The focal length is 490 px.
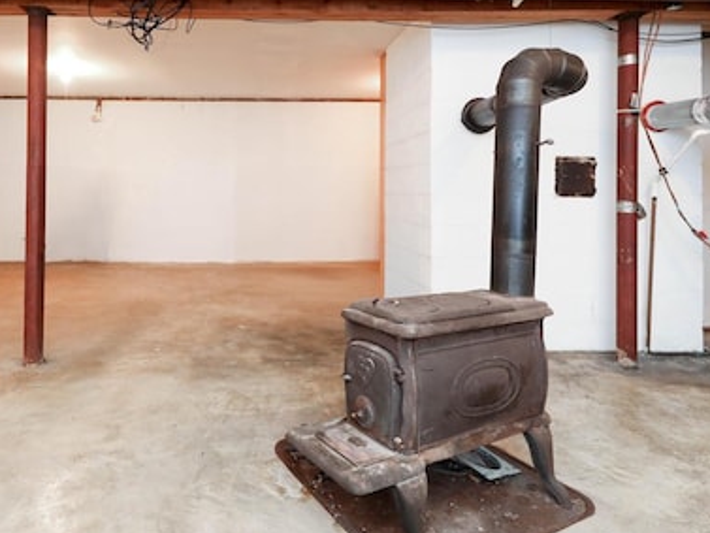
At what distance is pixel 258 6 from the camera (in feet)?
10.0

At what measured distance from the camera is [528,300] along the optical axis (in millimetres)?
2010

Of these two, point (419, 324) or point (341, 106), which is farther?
point (341, 106)

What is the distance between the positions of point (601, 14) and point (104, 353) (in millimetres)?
4141

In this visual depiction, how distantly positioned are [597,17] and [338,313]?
3043 millimetres

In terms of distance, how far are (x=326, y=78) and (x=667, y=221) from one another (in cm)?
378

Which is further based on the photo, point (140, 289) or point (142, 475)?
point (140, 289)

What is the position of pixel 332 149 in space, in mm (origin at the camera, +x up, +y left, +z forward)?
(1824, 400, 7451)

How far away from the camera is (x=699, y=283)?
158 inches

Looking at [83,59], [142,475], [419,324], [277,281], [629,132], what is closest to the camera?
[419,324]

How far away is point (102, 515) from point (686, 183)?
4.15m

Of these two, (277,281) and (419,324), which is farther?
(277,281)

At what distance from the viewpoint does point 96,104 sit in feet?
21.7

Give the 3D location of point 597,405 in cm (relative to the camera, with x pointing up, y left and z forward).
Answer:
(-73, -127, 303)

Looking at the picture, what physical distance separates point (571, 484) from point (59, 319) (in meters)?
3.88

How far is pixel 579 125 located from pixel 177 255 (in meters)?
5.59

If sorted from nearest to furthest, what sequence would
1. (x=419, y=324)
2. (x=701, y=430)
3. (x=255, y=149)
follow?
(x=419, y=324)
(x=701, y=430)
(x=255, y=149)

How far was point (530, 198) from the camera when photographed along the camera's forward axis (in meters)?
2.22

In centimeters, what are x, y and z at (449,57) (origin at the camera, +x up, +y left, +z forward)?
(156, -66, 366)

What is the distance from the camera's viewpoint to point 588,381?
11.2 feet

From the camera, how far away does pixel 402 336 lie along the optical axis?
5.31 ft

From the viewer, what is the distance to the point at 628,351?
149 inches

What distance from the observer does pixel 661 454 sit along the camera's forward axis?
2521 millimetres
